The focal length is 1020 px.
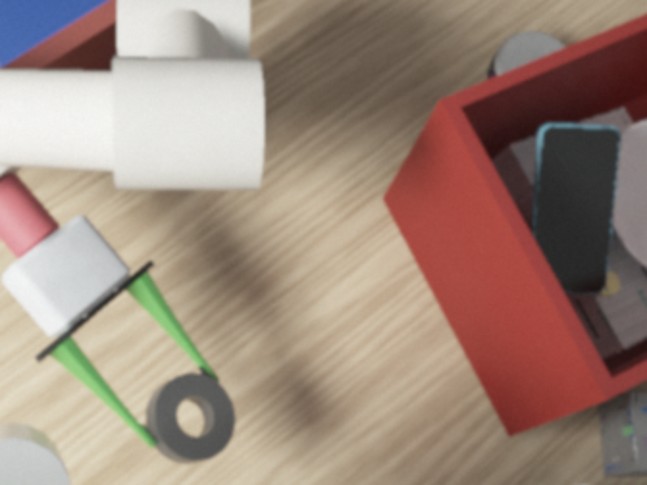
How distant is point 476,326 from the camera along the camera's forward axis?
0.913 meters

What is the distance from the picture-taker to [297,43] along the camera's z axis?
104.2cm

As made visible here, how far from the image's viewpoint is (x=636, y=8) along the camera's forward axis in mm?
1117

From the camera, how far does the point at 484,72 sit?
106.5 centimetres

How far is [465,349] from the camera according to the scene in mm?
961

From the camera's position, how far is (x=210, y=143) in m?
0.673
